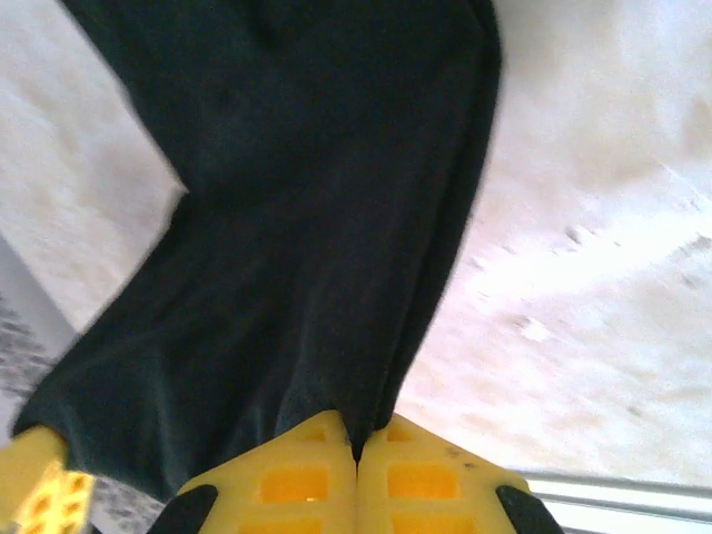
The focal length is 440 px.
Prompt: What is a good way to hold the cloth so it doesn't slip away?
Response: Pinch its edge firmly without tugging hard

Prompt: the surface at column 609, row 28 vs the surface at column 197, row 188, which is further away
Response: surface at column 197, row 188

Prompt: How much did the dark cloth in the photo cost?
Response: The photo doesn't show what it cost, so I can't tell.

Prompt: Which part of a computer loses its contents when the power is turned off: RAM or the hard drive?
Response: RAM

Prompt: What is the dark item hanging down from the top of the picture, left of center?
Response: A piece of black fabric

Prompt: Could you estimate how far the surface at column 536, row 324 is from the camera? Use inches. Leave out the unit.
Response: 8.5

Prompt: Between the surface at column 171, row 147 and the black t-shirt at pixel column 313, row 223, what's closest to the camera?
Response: black t-shirt at pixel column 313, row 223

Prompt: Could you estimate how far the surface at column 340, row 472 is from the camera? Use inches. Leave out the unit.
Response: 2.7

